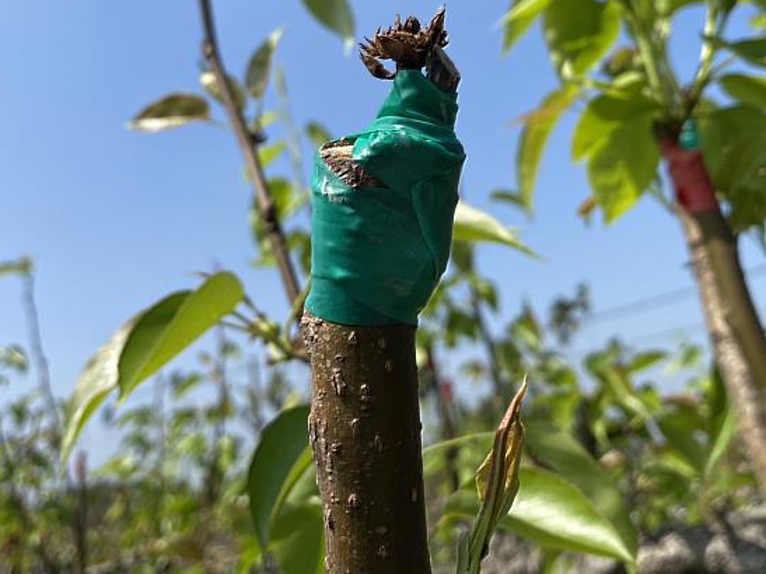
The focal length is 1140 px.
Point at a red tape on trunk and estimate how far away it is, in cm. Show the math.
Location: (689, 178)
Edges: (668, 140), (707, 212)
Apparent span = √((707 − 668)² + (212 − 140)²) = 82 px
Actual span ≈ 3.8 cm
Distance from the camera = focal length × actual span ÷ apparent span = 1140 × 3.8 ÷ 82 = 52.8 cm
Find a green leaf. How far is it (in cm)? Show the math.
Location: (555, 517)
Edges: (458, 493), (635, 552)
Apparent span = √((635 − 458)² + (552 − 493)²) = 187 px
Actual span ≈ 6.3 cm
Distance from the camera = focal length × actual span ÷ apparent span = 1140 × 6.3 ÷ 187 = 38.4 cm
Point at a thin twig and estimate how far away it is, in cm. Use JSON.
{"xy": [214, 58], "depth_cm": 51.9}
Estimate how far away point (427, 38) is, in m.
0.289
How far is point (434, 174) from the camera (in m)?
0.285
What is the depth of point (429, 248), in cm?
28.7
